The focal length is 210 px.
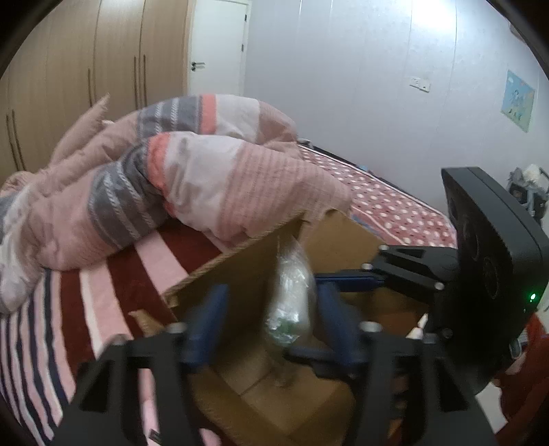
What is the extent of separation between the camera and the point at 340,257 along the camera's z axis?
198 millimetres

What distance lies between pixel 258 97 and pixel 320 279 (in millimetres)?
2821

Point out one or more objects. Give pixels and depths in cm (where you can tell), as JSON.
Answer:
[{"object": "red dotted cover", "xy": [394, 202], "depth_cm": 54.8}, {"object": "red striped sheet", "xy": [86, 302]}, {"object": "door", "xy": [220, 45]}, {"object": "open cardboard box", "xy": [253, 267], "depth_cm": 16.1}]

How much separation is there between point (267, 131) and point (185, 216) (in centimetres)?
38.8

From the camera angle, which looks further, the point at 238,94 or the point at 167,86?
the point at 238,94

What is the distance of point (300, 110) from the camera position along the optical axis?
202.6 centimetres

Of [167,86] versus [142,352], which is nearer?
[142,352]

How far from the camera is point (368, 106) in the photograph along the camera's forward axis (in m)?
1.488

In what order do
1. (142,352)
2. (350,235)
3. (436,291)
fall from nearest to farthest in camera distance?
1. (142,352)
2. (436,291)
3. (350,235)

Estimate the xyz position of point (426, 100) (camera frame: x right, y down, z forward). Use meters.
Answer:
(1.204, -1.039, 1.077)

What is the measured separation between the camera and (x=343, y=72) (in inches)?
57.31

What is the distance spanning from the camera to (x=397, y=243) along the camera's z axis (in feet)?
1.387

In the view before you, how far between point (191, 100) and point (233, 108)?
0.398 feet

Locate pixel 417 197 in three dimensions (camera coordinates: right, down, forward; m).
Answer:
(1.304, -0.311, 1.568)

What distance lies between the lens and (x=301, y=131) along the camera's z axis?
2.171 meters

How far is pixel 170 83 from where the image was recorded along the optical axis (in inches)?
53.70

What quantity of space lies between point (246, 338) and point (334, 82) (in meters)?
2.143

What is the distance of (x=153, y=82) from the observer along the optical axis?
1.241 m
